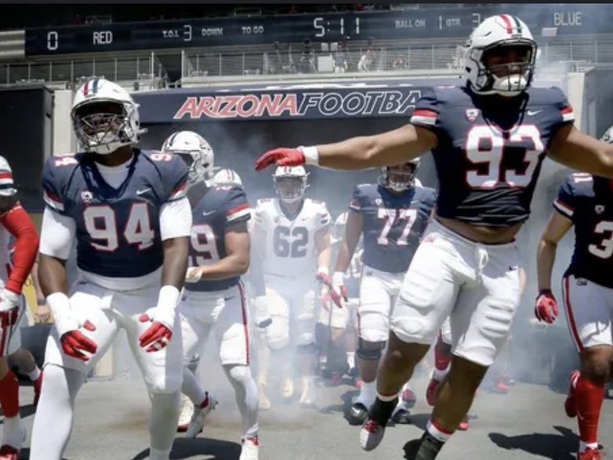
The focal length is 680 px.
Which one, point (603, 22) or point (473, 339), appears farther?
point (603, 22)

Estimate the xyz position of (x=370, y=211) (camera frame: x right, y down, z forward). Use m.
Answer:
(0.61, -0.18, 6.42)

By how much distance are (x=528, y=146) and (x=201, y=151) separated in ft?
8.85

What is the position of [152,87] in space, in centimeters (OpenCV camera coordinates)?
(-354, -327, 1556)

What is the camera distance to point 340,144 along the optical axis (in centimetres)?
331

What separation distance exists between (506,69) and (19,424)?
163 inches

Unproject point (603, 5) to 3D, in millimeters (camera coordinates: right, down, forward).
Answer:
(6467, -4880, 14590)

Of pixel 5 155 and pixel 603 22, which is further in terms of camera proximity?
pixel 603 22

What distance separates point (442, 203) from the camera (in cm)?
361

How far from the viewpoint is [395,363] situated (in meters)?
3.69

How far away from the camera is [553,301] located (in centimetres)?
455

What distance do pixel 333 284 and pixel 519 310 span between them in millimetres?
3620

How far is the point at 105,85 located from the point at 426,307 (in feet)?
6.93

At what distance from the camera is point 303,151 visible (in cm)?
324

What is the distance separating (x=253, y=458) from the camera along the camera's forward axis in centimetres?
473

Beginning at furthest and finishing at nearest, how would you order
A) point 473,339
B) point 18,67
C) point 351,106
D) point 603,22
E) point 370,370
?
point 18,67, point 603,22, point 351,106, point 370,370, point 473,339

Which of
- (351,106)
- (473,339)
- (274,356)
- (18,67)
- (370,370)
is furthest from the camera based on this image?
(18,67)

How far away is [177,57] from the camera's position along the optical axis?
60.6 feet

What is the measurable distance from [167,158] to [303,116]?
19.2 feet

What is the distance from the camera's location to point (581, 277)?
16.5 ft

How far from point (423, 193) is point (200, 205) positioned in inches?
92.4

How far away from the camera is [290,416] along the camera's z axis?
6.57m

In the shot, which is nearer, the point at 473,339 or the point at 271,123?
the point at 473,339
